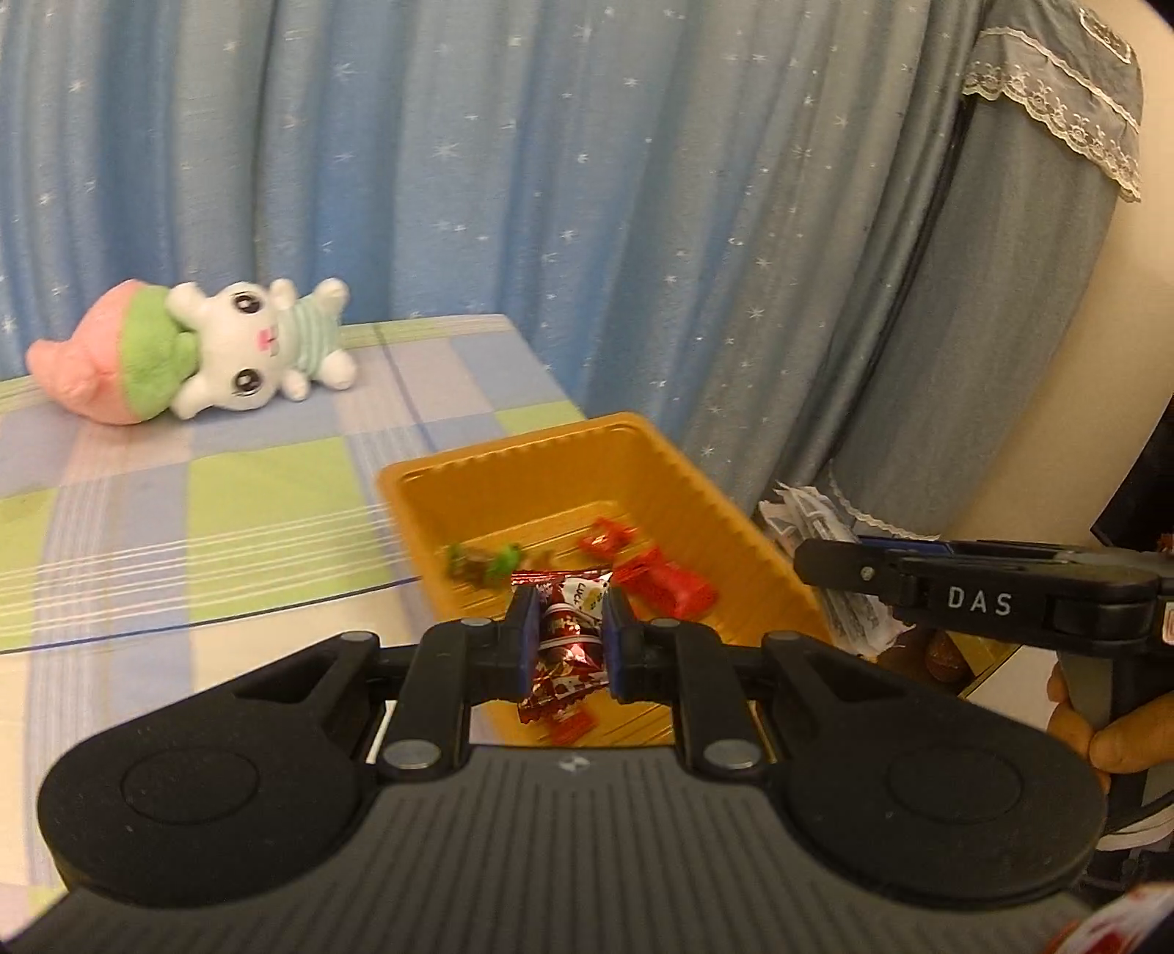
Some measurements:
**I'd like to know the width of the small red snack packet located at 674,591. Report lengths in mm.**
34 mm.

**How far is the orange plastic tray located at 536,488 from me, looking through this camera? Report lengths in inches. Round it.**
16 in.

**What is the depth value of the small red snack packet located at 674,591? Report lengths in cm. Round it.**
35 cm.

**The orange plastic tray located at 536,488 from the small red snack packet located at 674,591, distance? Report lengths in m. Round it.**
0.13 m.

